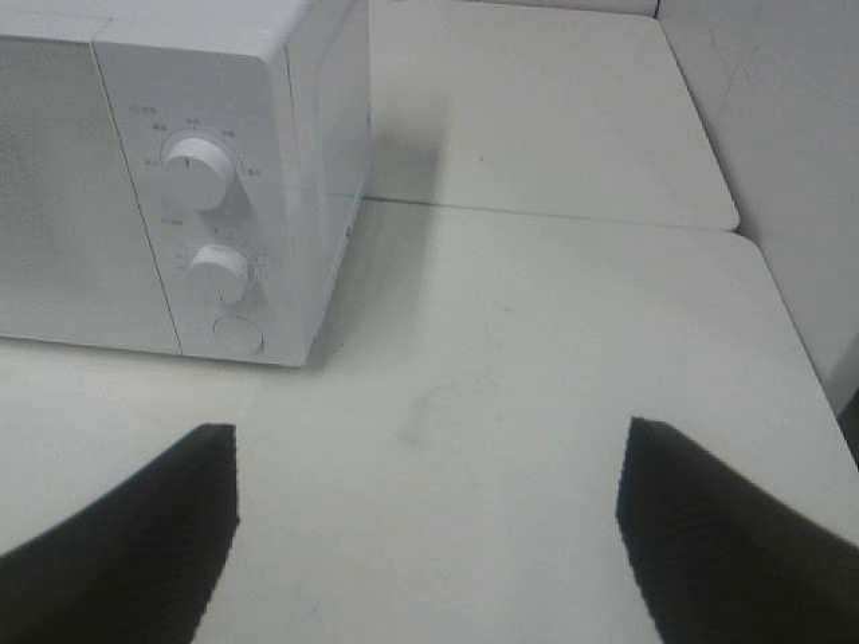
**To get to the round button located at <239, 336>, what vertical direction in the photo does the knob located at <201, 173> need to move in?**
down

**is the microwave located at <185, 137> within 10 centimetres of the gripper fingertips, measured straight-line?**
no

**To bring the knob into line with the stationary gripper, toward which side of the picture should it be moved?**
right

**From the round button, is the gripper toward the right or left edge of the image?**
right

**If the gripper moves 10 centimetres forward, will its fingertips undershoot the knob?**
yes

